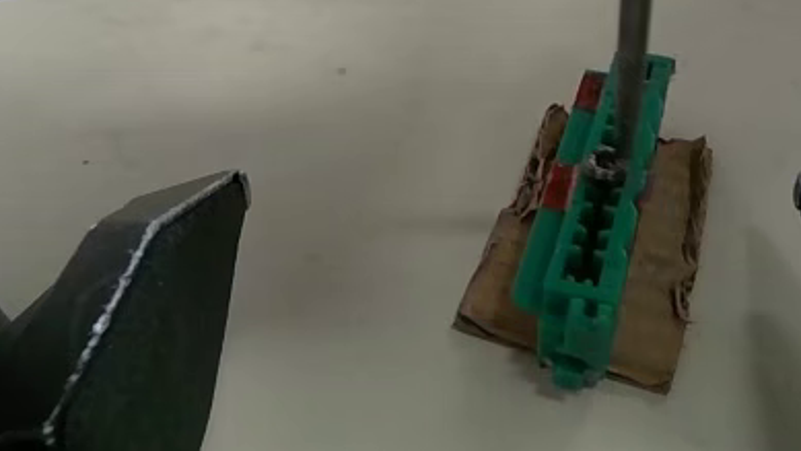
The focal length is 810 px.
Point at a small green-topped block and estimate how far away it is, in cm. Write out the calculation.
Pixel: (573, 268)
Edges: (539, 206), (634, 227)
Apparent span = √((634 − 539)² + (227 − 206)²) = 97 px
Physical span ≈ 1.2 cm
Distance from the camera = focal length × physical span / apparent span = 810 × 1.2 / 97 = 10.0 cm
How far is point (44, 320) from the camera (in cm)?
6.4
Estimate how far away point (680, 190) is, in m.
0.114
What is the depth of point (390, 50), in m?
0.138
